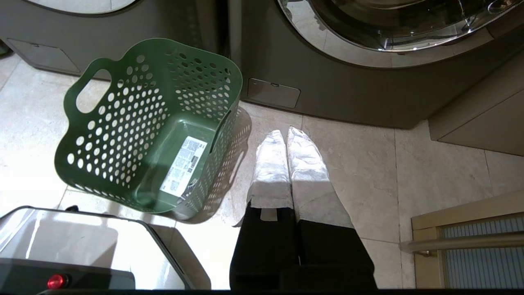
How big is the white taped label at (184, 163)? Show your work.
Actual size ≈ 19.1 cm
Endpoints: (170, 193), (197, 139)
Apparent size = √((197 - 170)² + (193 - 139)²) = 60 px
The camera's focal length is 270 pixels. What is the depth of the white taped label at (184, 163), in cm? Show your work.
Depth = focal length × actual size / apparent size = 270 × 19.1 / 60 = 86.0 cm
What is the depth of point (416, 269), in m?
0.764
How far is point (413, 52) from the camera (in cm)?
58.8
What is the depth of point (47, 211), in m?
0.519
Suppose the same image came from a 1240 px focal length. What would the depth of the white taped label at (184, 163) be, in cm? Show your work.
Depth = focal length × actual size / apparent size = 1240 × 19.1 / 60 = 394.7 cm
